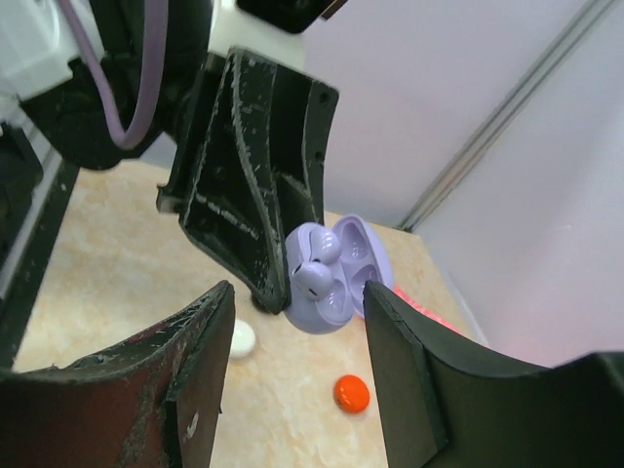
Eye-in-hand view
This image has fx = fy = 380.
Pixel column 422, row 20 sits 24.8in from the camera.
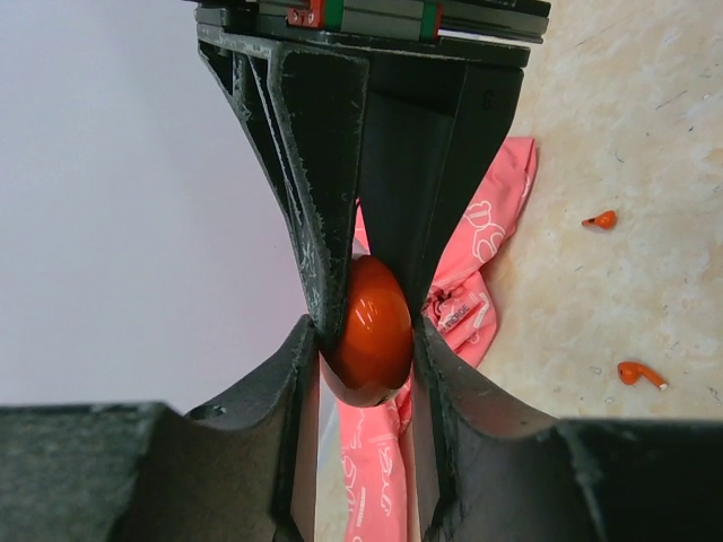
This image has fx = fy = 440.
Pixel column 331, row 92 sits 3.7in from the camera.
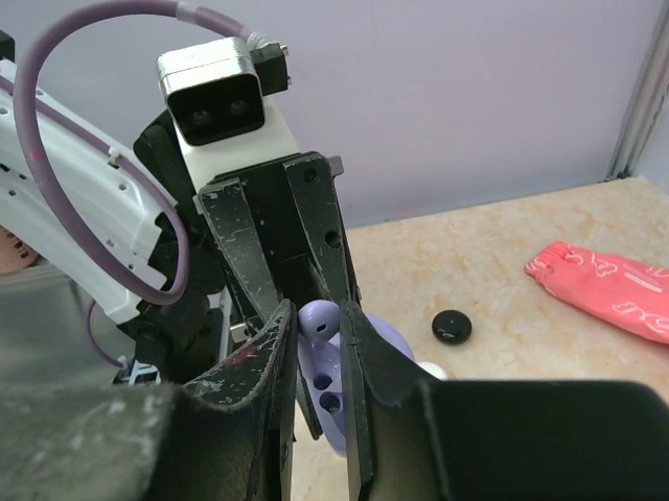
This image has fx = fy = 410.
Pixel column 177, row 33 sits 21.6in from the camera.
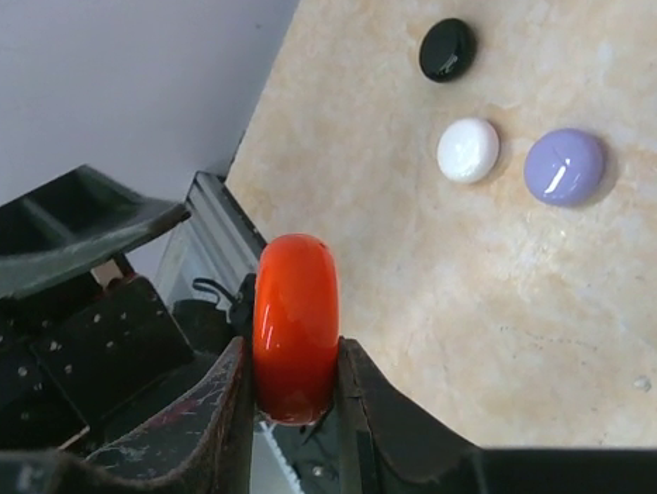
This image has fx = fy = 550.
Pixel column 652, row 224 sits 12.9in from the camera.
